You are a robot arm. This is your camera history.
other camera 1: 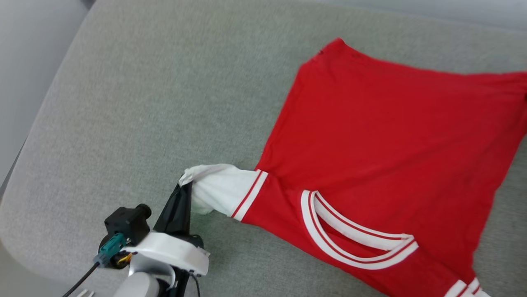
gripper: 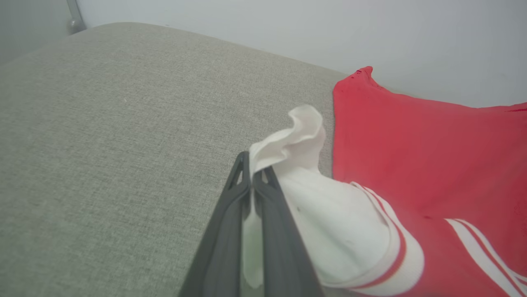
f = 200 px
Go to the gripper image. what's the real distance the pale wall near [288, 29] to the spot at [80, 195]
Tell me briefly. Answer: My estimate is 0.537 m.
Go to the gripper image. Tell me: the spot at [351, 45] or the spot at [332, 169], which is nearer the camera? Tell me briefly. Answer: The spot at [332, 169] sits closer.
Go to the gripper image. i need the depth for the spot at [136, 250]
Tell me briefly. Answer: About 0.123 m.
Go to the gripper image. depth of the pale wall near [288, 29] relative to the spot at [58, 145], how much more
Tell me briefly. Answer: The pale wall near [288, 29] sits 0.359 m further back.
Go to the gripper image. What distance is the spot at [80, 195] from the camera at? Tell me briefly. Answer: It's 0.136 m away.
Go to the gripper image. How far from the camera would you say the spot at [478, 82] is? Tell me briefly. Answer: Roughly 0.525 m.
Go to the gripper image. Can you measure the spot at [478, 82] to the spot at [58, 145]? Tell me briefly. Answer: They're about 0.863 m apart.
